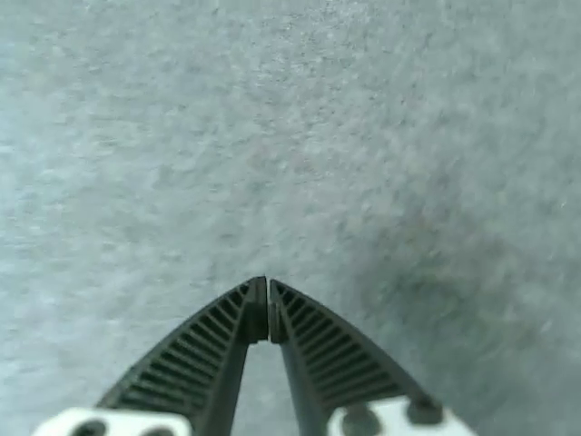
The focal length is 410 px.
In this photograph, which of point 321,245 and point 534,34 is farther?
point 534,34

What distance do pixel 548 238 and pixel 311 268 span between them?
0.158 metres

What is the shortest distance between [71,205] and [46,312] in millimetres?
78

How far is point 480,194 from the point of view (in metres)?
0.287

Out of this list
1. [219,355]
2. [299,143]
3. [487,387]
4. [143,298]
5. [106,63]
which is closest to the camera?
[219,355]

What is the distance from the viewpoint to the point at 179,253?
28.5 centimetres

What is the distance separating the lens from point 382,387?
84mm

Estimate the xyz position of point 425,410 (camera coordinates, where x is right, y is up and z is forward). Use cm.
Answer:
(2.5, -3.5, 7.5)

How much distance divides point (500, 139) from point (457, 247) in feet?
0.304

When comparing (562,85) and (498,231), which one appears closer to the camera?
(498,231)

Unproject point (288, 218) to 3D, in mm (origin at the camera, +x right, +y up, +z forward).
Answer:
(-1, 1, 289)

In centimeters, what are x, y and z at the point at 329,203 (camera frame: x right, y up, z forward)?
(2.8, 1.2, 29.2)

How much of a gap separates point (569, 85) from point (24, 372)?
1.432 ft

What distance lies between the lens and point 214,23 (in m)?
0.363

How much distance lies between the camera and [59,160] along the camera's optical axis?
0.319 m

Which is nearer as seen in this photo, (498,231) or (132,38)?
(498,231)

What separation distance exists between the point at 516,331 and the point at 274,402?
0.154 m

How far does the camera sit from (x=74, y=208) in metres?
0.303

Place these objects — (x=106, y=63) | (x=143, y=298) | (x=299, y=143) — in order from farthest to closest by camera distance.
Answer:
(x=106, y=63) → (x=299, y=143) → (x=143, y=298)

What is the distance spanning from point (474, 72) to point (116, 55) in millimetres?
298

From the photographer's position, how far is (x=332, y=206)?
0.291 m

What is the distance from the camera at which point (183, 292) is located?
0.899ft

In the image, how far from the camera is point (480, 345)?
0.251 meters
